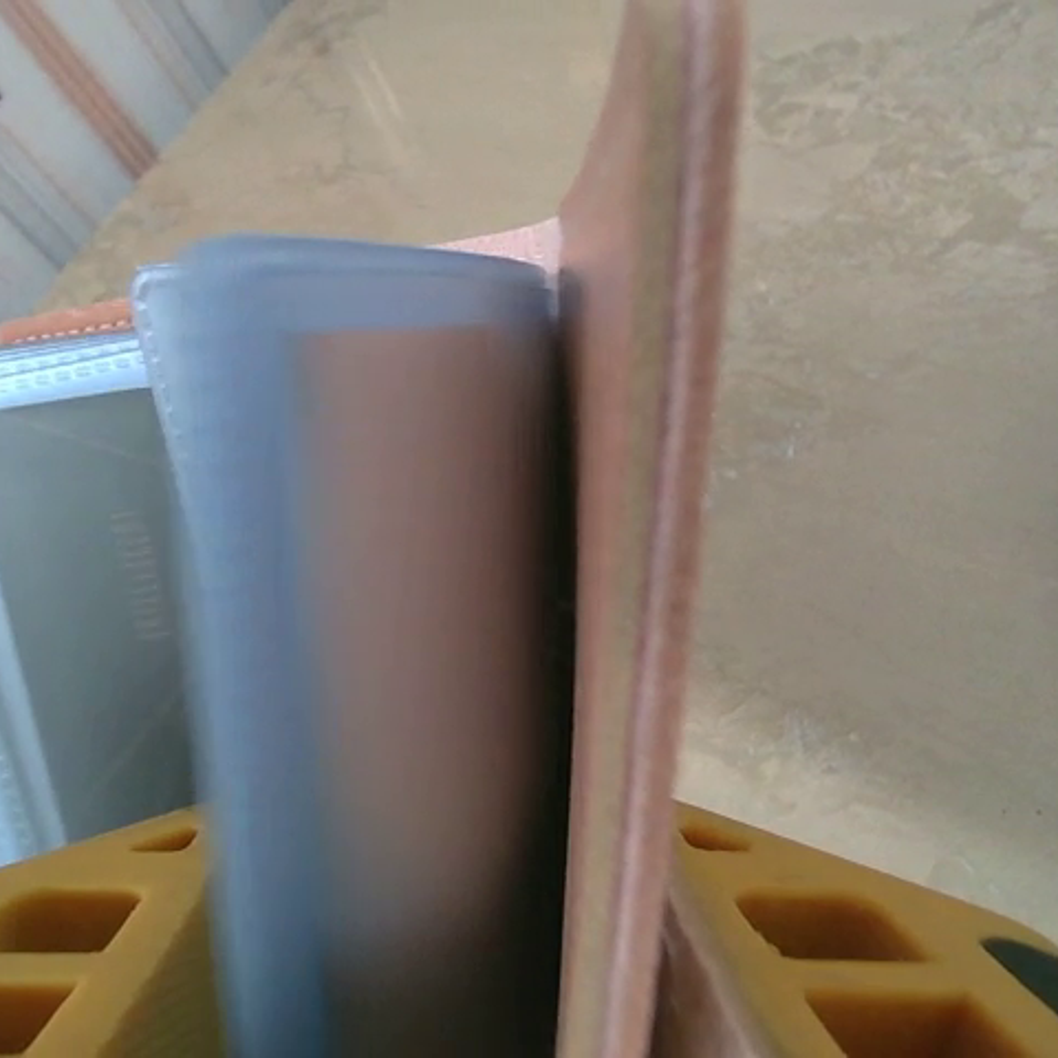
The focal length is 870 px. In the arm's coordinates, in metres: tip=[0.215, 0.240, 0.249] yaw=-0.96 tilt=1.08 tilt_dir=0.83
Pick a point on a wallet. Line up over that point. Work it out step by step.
Wallet: pixel (666, 144)
Going straight down, the gripper lands at: (439, 836)
Offset right in the image ≈ 0.038 m
Offset up in the image ≈ 0.020 m
Image right, in the arm's axes = (cos(yaw), sin(yaw)) = (cos(-0.96), sin(-0.96)) = (0.574, -0.819)
Image up, in the arm's axes = (-sin(yaw), cos(yaw)) = (0.819, 0.574)
Move = offset right × image right + offset up × image up = 0.038 × (0.574, -0.819) + 0.020 × (0.819, 0.574) = (0.038, -0.020) m
Goal = tip + move = (0.215, 0.240) + (0.038, -0.020) = (0.253, 0.220) m
Distance to move = √(0.038² + (-0.020)²) = 0.043 m
Lined up before the move (within 0.02 m)? 0.043 ≥ 0.02, so no
